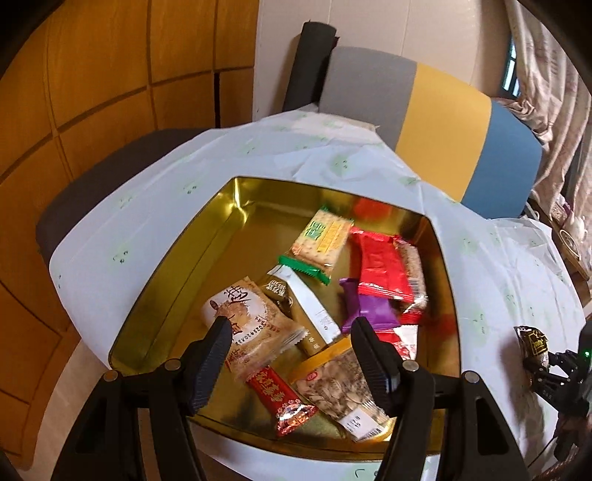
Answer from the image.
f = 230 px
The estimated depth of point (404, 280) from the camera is 213 mm.
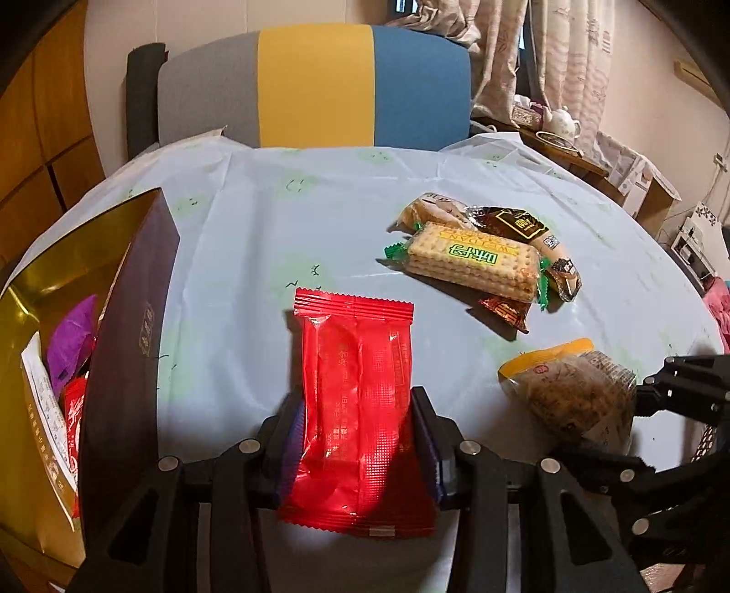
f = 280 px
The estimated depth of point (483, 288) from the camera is 160 mm.
